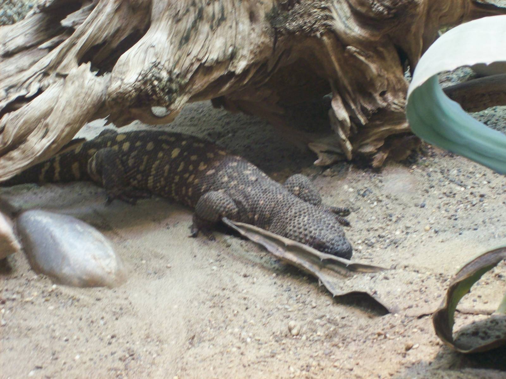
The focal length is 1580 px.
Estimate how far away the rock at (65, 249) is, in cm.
180.0
